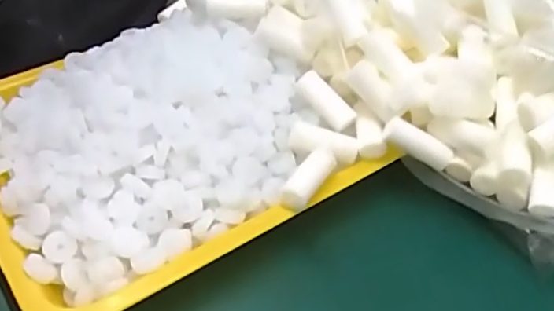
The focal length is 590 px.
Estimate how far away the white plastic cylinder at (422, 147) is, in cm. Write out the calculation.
Edge pixels: (385, 124), (450, 161)
Physical span ≈ 5.5 cm
Apparent span = √((450 − 385)² + (161 − 124)²) = 75 px
Depth = focal length × physical span / apparent span = 590 × 5.5 / 75 = 43.3 cm
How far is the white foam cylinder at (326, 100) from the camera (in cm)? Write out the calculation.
Edge pixels: (301, 77), (348, 125)
Physical span ≈ 5.3 cm
Apparent span = √((348 − 301)² + (125 − 77)²) = 67 px
Depth = focal length × physical span / apparent span = 590 × 5.3 / 67 = 46.7 cm
